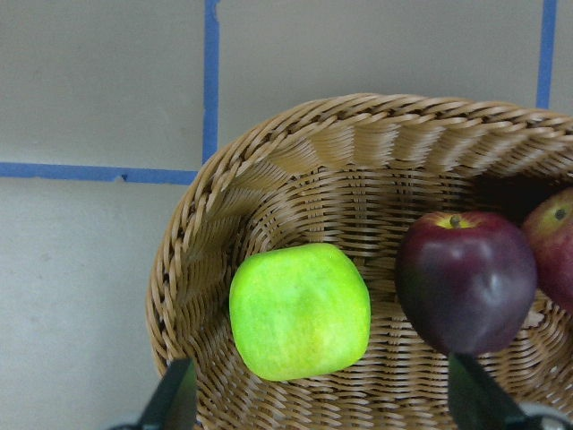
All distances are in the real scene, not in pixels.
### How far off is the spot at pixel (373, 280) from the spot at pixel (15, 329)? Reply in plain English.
Straight line: 255 mm.

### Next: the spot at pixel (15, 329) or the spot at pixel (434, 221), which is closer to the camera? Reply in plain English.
The spot at pixel (434, 221) is closer to the camera.

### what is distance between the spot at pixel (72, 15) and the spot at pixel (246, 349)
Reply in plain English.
They're about 240 mm apart.

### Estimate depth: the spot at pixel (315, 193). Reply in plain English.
The spot at pixel (315, 193) sits about 274 mm away.

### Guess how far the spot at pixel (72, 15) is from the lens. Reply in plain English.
The depth is 271 mm.

